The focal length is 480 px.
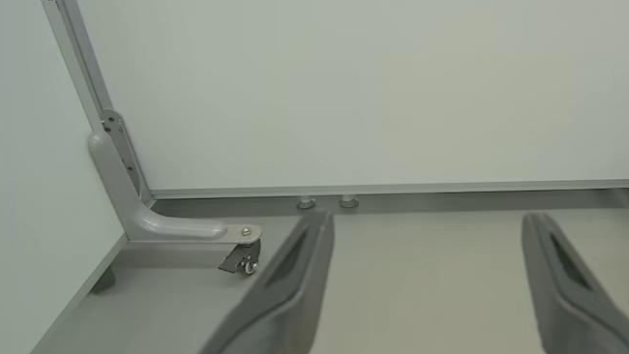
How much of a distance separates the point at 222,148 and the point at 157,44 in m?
0.192

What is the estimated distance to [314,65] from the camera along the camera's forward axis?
2.537 ft

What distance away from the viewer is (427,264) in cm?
79.0

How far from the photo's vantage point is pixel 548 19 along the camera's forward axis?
680 mm

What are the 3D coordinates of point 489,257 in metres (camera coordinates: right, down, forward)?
(0.303, 0.140, 0.779)

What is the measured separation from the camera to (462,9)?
694mm

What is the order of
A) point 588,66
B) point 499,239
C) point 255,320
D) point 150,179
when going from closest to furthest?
point 255,320 → point 588,66 → point 499,239 → point 150,179

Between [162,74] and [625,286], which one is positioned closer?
[625,286]

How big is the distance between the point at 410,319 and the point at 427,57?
41.0cm

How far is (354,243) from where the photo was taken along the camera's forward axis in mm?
863

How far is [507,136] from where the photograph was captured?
78.8 centimetres

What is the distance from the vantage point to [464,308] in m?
0.696

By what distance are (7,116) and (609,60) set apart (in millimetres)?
829

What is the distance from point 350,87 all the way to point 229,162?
26.0 cm

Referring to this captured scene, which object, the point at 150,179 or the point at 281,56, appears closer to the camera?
the point at 281,56

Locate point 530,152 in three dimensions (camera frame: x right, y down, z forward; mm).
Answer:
(386, -47, 795)

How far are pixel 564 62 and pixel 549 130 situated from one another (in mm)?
120

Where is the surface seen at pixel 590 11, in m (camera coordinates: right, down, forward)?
(0.419, -0.258, 0.664)

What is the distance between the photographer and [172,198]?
1.007 meters

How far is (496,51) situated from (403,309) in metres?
0.433

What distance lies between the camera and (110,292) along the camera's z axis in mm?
847

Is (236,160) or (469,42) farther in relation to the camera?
(236,160)

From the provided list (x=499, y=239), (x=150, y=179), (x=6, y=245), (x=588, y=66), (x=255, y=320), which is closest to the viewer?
(x=255, y=320)
